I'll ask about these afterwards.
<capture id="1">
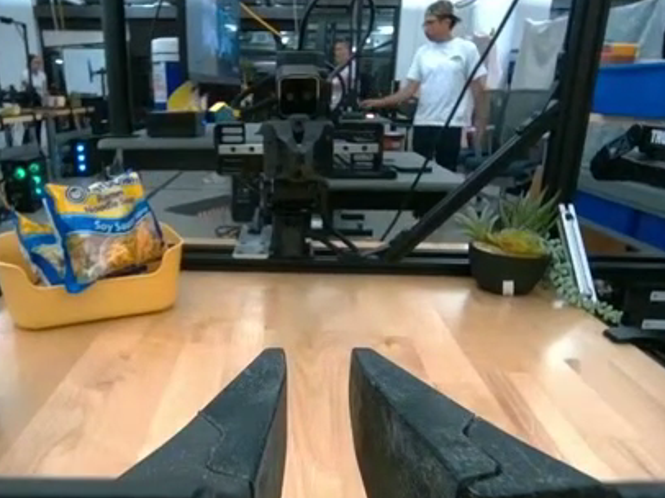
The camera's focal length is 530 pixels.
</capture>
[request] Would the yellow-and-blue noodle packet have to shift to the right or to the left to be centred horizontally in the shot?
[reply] right
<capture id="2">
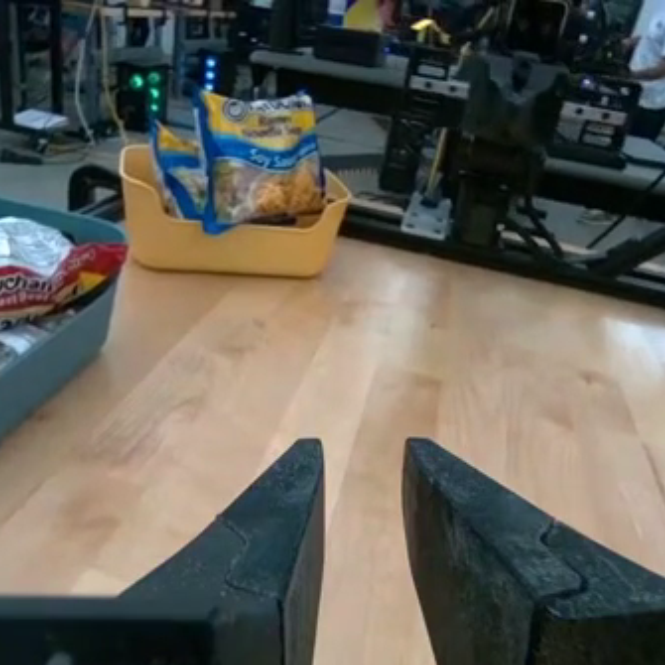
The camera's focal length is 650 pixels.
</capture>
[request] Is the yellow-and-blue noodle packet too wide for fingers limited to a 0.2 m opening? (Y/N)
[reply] N
